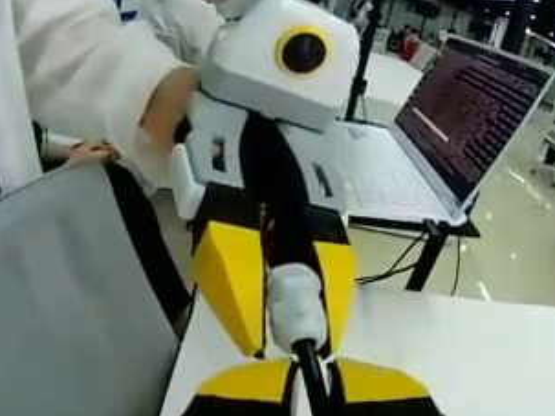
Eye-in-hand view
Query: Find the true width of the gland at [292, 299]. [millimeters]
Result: about 20 mm
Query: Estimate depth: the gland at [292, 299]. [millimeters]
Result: about 131 mm
